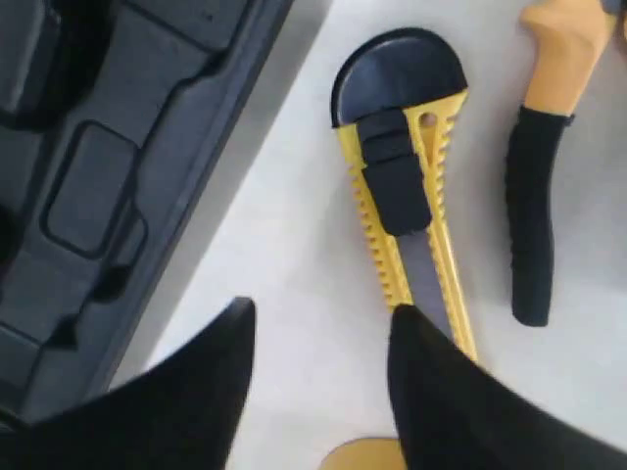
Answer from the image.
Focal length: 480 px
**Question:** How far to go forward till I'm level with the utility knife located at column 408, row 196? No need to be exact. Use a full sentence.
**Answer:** Ignoring sideways offset, the utility knife located at column 408, row 196 is ahead of the fingertips along the tool axis by 0.03 m.

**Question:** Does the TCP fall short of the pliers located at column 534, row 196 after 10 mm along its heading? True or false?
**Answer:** true

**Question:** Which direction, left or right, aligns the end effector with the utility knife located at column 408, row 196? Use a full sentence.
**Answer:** Measured against the claw, the utility knife located at column 408, row 196 lies right.

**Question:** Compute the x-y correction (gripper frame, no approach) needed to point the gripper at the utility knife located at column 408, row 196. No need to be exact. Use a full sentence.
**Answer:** To line the gripper up with the utility knife located at column 408, row 196 in its own frame, it should move 0.03 m right and 0.03 m up.

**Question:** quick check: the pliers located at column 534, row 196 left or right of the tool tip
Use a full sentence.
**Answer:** From the hand's current position, the pliers located at column 534, row 196 is to the right.

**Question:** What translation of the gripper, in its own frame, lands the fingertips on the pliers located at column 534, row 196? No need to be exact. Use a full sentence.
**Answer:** Measured from the fingertips in the gripper frame, the pliers located at column 534, row 196 lies 0.06 m right, 0.03 m up and 0.03 m forward.

